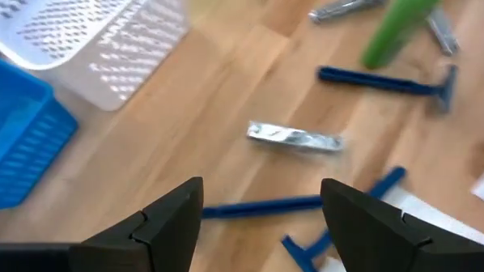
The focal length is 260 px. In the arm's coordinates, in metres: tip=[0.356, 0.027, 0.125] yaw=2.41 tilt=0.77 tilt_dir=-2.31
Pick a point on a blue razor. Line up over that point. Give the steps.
Blue razor: pixel (261, 208)
Going straight down, the gripper lands at: (250, 228)
Error right in the image ≈ 0.009 m
Error up in the image ≈ 0.014 m
Image right, in the arm's axes = (cos(yaw), sin(yaw)) = (cos(2.41), sin(2.41)) = (-0.744, 0.668)
Image up, in the arm's axes = (-sin(yaw), cos(yaw)) = (-0.668, -0.744)
Move = error right · image right + error up · image up = 0.009 · (-0.744, 0.668) + 0.014 · (-0.668, -0.744) = (-0.016, -0.004) m
Target = tip + move = (0.356, 0.027) + (-0.016, -0.004) = (0.340, 0.023) m
Length of the move = √((-0.016)² + (-0.004)²) = 0.016 m
Lined up already (within 0.02 m)? 0.016 < 0.02, so yes
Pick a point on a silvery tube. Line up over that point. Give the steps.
Silvery tube: pixel (295, 138)
Going straight down, the gripper lands at: (250, 228)
Error right in the image ≈ 0.037 m
Error up in the image ≈ 0.070 m
Image right, in the arm's axes = (cos(yaw), sin(yaw)) = (cos(2.41), sin(2.41)) = (-0.744, 0.668)
Image up, in the arm's axes = (-sin(yaw), cos(yaw)) = (-0.668, -0.744)
Move = error right · image right + error up · image up = 0.037 · (-0.744, 0.668) + 0.070 · (-0.668, -0.744) = (-0.074, -0.027) m
Target = tip + move = (0.356, 0.027) + (-0.074, -0.027) = (0.282, 0.000) m
Length of the move = √((-0.074)² + (-0.027)²) = 0.079 m
Lined up already (within 0.02 m)? 0.079 ≥ 0.02, so no
